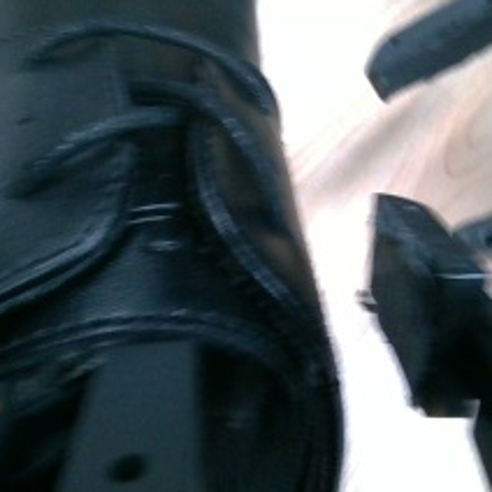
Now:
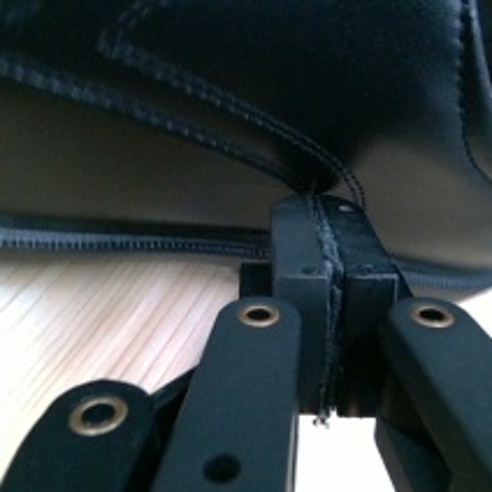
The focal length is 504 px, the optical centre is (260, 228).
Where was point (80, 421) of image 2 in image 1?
on the gripper
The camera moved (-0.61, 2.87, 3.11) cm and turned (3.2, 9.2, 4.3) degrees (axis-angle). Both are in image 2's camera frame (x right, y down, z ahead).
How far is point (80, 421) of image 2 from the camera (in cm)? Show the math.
In image 1: it moves with the camera, so can't triangulate
Depth by eye: about 5.7 cm
